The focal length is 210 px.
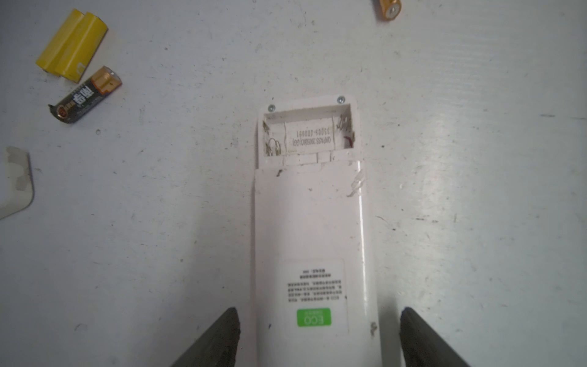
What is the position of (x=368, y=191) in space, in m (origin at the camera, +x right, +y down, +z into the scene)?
(0.028, -0.005, 0.111)

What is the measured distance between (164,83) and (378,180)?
14.5cm

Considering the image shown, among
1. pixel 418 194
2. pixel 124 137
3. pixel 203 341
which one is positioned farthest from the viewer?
pixel 124 137

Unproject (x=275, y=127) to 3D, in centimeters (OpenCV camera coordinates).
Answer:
(-2.3, -3.9, 11.8)

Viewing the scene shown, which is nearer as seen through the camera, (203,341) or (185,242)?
(203,341)

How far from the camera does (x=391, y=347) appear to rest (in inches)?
3.98

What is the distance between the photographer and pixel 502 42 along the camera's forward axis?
0.112 metres

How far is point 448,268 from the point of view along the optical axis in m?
0.102

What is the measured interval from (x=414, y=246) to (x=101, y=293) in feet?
0.584

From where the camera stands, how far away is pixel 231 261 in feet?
0.373

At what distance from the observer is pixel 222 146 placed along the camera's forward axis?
4.80 inches

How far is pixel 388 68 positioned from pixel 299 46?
0.054 metres

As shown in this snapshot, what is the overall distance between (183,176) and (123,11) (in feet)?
0.405

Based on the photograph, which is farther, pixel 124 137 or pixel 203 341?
pixel 124 137

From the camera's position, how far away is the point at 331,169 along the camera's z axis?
99 millimetres

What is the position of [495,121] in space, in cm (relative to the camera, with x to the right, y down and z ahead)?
(9.3, -3.9, 10.8)

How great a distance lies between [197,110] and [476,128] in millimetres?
158

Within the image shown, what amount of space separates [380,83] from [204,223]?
12.5 centimetres

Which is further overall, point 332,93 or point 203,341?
point 332,93

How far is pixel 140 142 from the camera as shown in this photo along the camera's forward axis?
0.129 meters

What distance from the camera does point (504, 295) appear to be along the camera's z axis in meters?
0.098

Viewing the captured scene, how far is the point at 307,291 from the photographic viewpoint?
3.67 inches

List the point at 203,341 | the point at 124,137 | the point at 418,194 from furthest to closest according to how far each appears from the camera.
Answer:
1. the point at 124,137
2. the point at 418,194
3. the point at 203,341
